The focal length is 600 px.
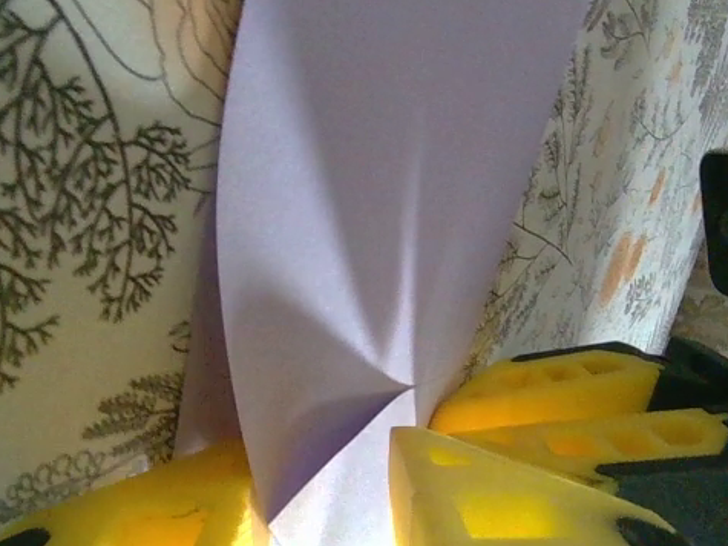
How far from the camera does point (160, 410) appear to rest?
0.08 meters

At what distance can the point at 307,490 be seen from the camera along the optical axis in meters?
0.11

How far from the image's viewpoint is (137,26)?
0.06 m

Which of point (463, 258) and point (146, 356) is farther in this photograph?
point (463, 258)

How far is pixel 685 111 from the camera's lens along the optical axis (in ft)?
1.01

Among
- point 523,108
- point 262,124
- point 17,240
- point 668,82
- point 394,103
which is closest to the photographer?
point 17,240

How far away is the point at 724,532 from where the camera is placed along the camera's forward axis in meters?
0.13

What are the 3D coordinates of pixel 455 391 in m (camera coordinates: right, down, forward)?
(0.025, 0.032, 0.168)

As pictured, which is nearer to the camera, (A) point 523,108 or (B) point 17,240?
(B) point 17,240

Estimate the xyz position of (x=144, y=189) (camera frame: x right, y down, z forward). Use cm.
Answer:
(-2.5, -0.9, 6.5)

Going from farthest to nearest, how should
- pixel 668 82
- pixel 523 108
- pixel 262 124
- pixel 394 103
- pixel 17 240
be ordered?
pixel 668 82 → pixel 523 108 → pixel 394 103 → pixel 262 124 → pixel 17 240

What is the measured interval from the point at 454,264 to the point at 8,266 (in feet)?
0.33

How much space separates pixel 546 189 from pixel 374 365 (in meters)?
0.09

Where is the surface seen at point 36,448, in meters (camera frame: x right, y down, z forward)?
(-0.037, 0.020, 0.065)

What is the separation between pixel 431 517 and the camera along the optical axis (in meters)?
0.07

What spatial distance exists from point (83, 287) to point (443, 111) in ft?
0.24

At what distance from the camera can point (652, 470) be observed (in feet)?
0.41

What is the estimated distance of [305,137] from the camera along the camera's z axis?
3.28 inches

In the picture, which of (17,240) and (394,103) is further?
(394,103)

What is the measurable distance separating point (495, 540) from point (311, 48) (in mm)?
63

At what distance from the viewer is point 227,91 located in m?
0.07

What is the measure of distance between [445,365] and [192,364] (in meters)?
0.09
